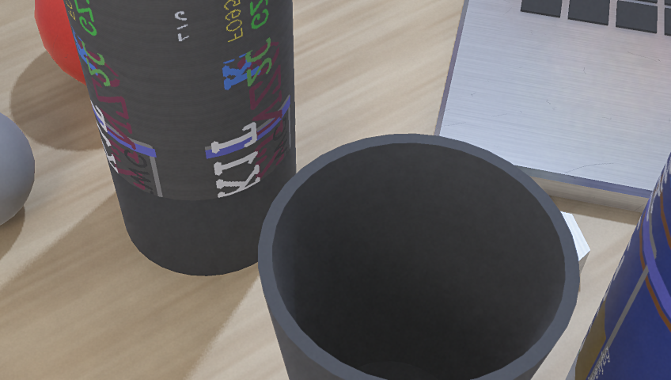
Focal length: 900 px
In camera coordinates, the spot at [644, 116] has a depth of three hundred twenty-seven millimetres.
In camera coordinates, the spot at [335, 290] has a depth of two hundred thirty-eight millimetres.
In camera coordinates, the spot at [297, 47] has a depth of three hundred sixty-five millimetres.
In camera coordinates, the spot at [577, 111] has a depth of three hundred twenty-eight millimetres.
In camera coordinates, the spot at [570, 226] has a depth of two hundred ninety-three millimetres.
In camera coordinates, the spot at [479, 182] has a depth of two hundred twelve millimetres.
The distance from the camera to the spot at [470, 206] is two hundred nineteen millimetres.
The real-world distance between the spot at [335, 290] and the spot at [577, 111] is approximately one hundred thirty-seven millimetres.
